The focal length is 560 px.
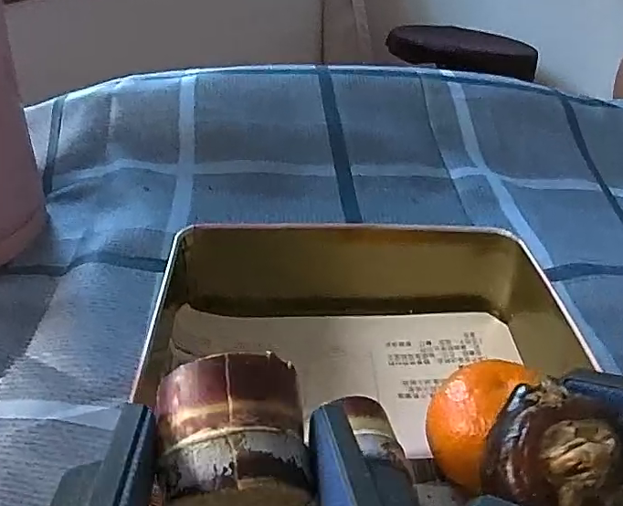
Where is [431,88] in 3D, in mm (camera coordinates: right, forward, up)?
(96, 418, 127)

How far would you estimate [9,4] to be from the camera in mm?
965

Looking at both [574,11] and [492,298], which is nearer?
[492,298]

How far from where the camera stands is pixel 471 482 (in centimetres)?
16.0

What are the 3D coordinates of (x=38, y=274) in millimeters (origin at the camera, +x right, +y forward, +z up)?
(-143, 271, -11)

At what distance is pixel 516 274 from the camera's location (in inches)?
9.19

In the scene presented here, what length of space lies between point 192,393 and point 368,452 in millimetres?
38

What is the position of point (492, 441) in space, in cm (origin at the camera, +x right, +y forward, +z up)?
(4.6, 12.9, -4.6)

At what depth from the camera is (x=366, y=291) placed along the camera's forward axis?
25.3 centimetres

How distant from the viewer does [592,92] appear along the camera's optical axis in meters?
2.270

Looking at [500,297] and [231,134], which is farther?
[231,134]

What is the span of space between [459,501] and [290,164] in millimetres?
251

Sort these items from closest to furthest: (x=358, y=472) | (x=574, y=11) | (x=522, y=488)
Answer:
(x=358, y=472) → (x=522, y=488) → (x=574, y=11)

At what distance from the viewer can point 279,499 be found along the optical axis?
10.4 centimetres

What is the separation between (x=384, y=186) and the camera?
36.0 cm

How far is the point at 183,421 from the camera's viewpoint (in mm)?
107

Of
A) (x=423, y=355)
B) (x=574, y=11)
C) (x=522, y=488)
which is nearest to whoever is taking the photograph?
(x=522, y=488)

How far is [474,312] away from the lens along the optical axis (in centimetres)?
25.4

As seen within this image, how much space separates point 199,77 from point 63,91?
0.952 m

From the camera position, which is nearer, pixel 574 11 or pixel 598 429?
pixel 598 429

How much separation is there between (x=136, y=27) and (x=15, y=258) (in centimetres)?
126.6

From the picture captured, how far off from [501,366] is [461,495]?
0.044 metres

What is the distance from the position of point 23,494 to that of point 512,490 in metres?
0.149
